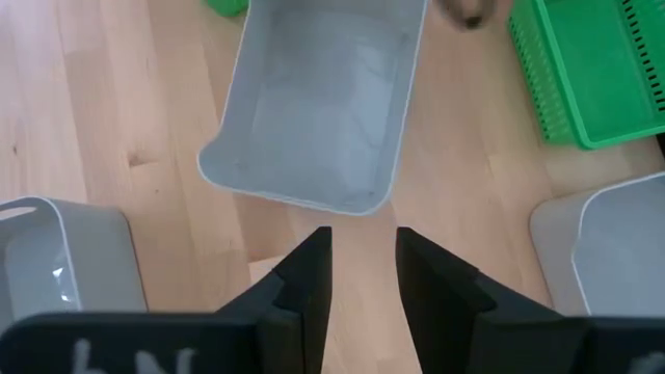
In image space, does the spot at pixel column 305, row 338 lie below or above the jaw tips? below
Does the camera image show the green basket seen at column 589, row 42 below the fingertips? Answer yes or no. no
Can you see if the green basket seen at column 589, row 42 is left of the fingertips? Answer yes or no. no
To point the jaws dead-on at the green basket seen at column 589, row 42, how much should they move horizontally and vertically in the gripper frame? 22.4 cm to the right, 7.2 cm up
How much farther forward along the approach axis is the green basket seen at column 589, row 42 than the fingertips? approx. 23.4 cm
